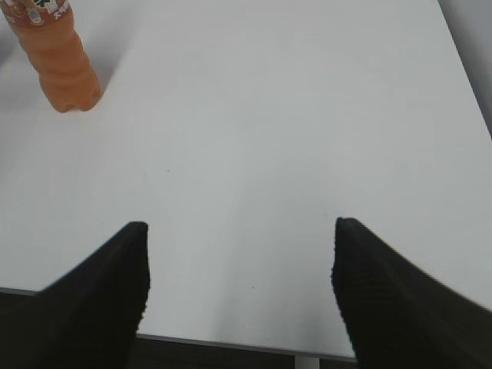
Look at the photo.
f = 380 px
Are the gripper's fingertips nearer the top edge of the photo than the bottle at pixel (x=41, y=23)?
no
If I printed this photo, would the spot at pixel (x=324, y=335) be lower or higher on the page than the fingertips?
lower
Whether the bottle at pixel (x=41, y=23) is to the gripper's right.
no
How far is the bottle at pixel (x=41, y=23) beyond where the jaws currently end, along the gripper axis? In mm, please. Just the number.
253
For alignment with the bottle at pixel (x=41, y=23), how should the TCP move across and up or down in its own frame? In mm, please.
168 to the left / 53 up
